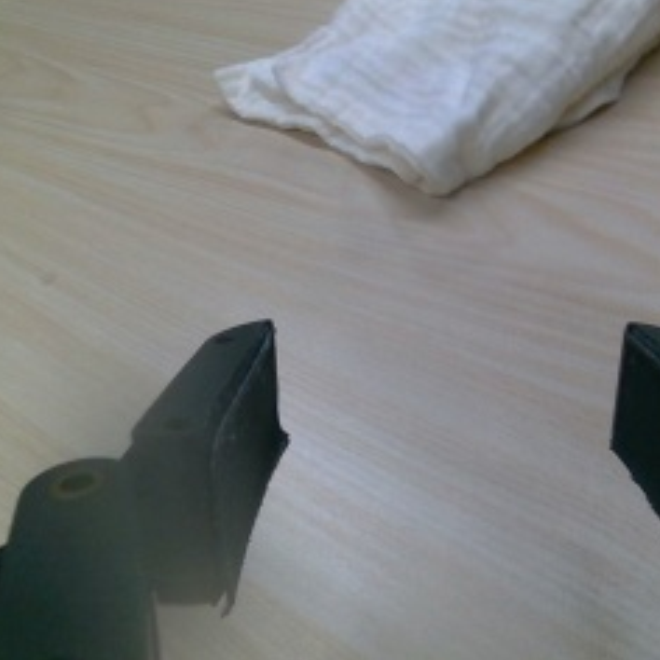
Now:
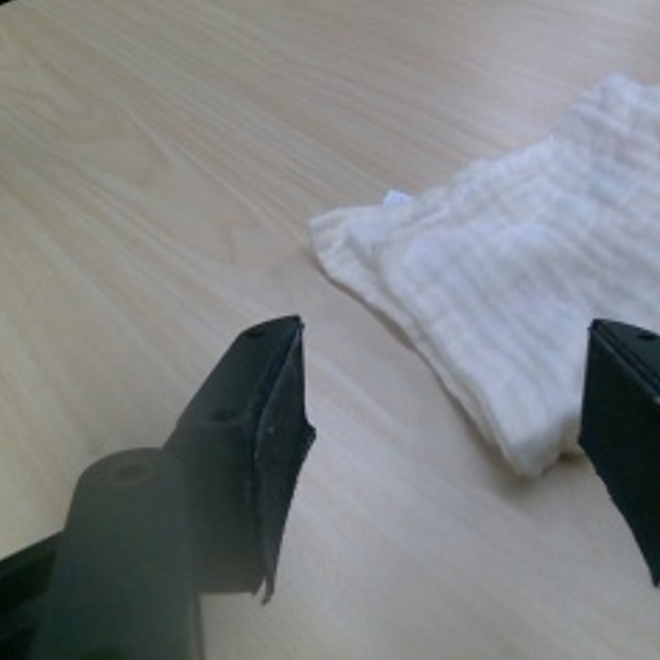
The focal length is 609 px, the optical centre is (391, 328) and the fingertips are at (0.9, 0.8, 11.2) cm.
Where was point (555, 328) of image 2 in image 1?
[440, 84]
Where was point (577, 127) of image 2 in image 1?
out of view
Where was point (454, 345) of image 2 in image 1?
[359, 124]
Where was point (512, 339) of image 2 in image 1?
[408, 106]
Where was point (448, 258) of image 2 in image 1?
[342, 65]
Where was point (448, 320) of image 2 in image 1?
[351, 109]
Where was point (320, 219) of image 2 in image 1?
[223, 71]
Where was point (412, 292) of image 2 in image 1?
[315, 97]
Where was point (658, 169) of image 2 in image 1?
out of view
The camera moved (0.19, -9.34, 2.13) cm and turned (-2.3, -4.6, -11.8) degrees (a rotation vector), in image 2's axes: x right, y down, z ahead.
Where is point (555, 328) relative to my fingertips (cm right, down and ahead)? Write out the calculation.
Match in image 1: (440, 84)
Lens distortion: small
Corrected for the turn = (440, 84) rotated by (2.3, 4.6, 11.8) degrees = (544, 73)
Disparity in y = 73 - 328 = -255 px
Pixels from centre = 73 - 328 = -255 px
Depth = (focal length · move down - pixels from centre · move ahead) / disparity = (609 · (-9.34) - (-255) · 2.13) / (-255) = (-5688.06 - (-543.15)) / (-255) = -5144.91 / (-255) = 20.2 cm
Right of the camera = (x - centre x) · depth / focal length = (555 - 391) · 20.2 / 609 = 5.4 cm
Down from the camera = (y - centre y) · depth / focal length = (328 - 328) · 20.2 / 609 = 0.0 cm
Offset = (right, down, depth) - fingertips = (5.4, 0.0, 20.2) - (0.9, 0.8, 11.2) = (4.5, -0.8, 9.0) cm
Between the fingers? no
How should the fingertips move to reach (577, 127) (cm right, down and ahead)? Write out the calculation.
Match in image 1: out of view, so can't triangulate
Depth by eye ≈ 24.2 cm
Right of the camera = (x - centre x) · depth / focal length = (577 - 391) · 24.2 / 609 = 7.4 cm
Down from the camera = (y - centre y) · depth / focal length = (127 - 328) · 24.2 / 609 = -8.0 cm
Offset = (right, down, depth) - fingertips = (7.4, -8.0, 24.2) - (0.9, 0.8, 11.2) = (6.5, -8.8, 13.0) cm
Between the fingers? no
